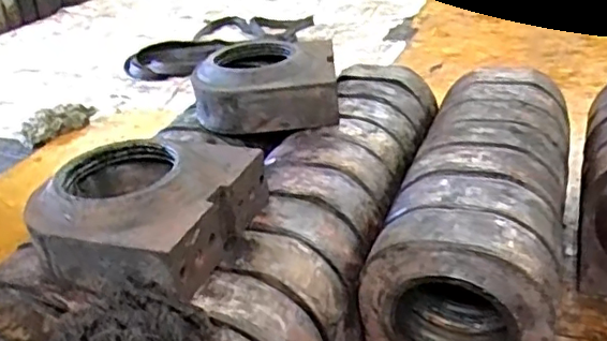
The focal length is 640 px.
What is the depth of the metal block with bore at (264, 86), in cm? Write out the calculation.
Opposite edges: (193, 91), (336, 76)
Actual size ≈ 31.1 cm
Size in the image = √((336 − 193)² + (91 − 76)²) = 144 px
Distance from the camera = focal length × actual size / size in the image = 640 × 31.1 / 144 = 138.2 cm
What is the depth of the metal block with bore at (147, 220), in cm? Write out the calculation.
Opposite edges: (25, 205), (247, 224)
Actual size ≈ 33.5 cm
Size in the image = √((247 − 25)² + (224 − 205)²) = 223 px
Distance from the camera = focal length × actual size / size in the image = 640 × 33.5 / 223 = 96.1 cm
